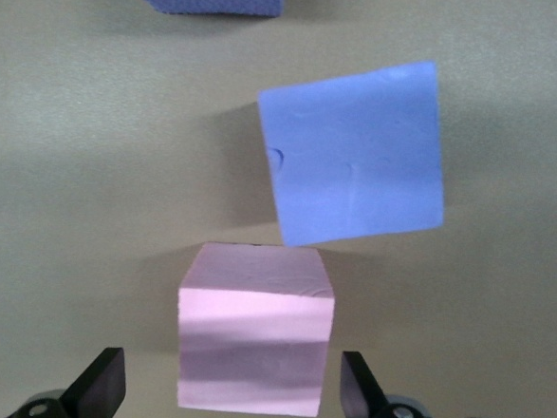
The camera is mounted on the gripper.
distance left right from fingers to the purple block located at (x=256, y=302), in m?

Approximately 0.010 m right.

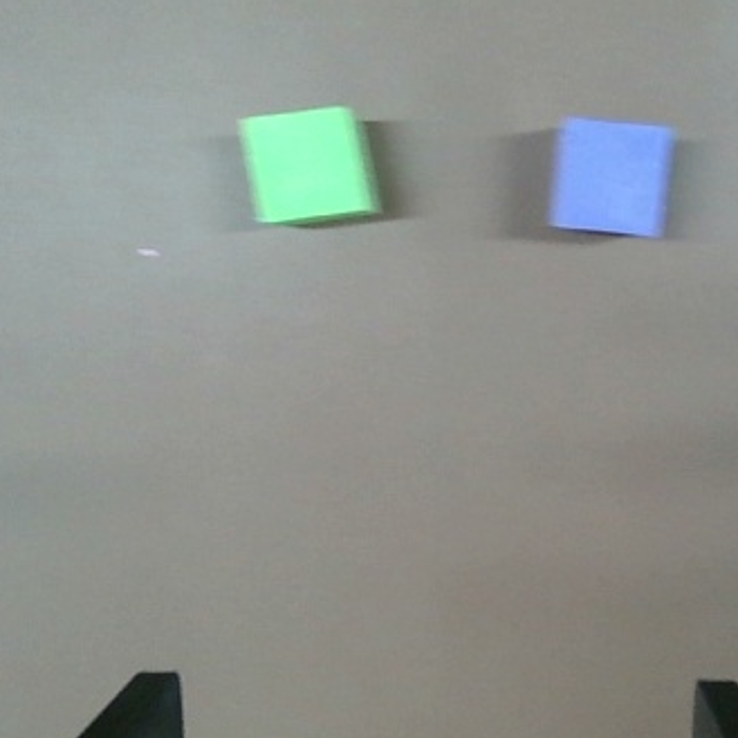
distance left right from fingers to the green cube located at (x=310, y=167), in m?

Approximately 0.096 m left.

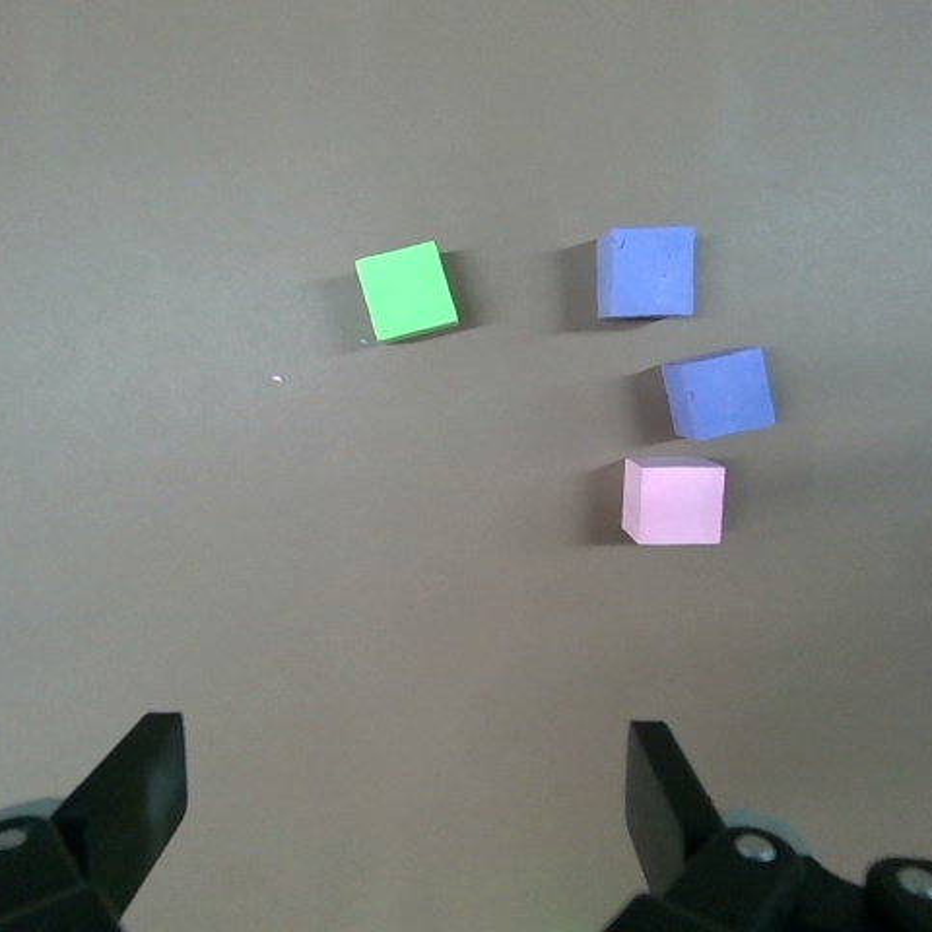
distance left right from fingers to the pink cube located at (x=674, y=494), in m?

Approximately 0.174 m right.

